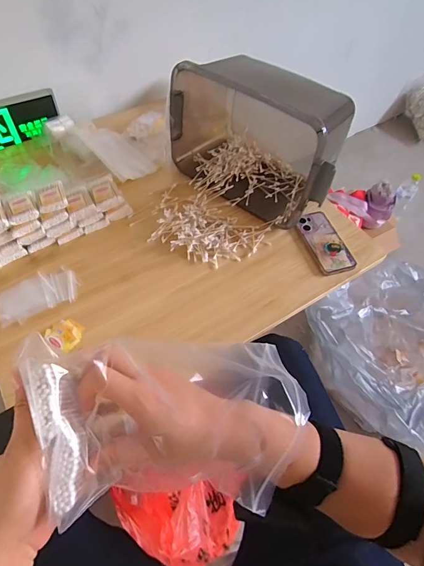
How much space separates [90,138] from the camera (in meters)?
0.903

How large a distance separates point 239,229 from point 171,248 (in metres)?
0.159

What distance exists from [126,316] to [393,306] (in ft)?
3.110

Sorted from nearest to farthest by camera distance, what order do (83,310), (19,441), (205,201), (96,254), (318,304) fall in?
(19,441) → (83,310) → (96,254) → (205,201) → (318,304)

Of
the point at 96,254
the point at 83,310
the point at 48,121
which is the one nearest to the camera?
the point at 83,310

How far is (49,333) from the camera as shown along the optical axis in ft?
2.103

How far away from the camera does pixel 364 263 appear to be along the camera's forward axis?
2.461 feet

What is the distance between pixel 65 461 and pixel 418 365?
1.134 m

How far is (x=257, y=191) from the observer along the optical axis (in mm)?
851

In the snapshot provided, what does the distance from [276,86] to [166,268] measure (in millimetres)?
472

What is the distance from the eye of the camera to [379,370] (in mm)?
1064

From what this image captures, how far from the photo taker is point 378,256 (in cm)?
77.8

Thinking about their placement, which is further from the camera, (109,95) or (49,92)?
(109,95)

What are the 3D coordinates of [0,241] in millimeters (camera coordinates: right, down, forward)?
(-418, -81, 693)

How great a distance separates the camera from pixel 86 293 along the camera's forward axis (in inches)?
27.37

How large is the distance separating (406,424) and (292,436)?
75.1 centimetres

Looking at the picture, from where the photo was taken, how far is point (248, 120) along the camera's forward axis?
1092 millimetres

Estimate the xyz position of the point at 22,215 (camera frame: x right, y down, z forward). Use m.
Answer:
(-0.375, -0.135, 0.696)

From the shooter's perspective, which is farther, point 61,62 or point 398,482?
point 61,62

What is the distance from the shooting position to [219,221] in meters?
0.793

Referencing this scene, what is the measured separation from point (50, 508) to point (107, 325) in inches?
16.99

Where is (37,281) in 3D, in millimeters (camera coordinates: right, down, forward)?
(-342, -3, 692)
